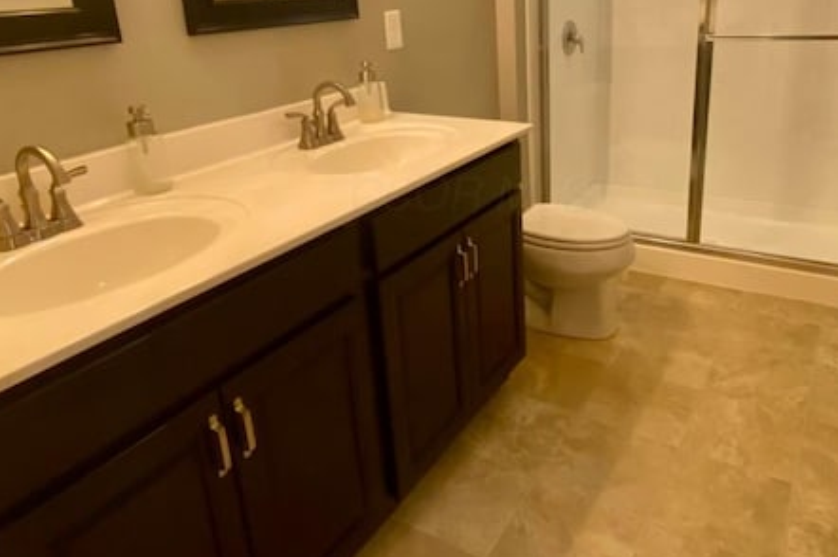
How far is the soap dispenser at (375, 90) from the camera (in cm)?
191.3
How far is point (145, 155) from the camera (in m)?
1.36
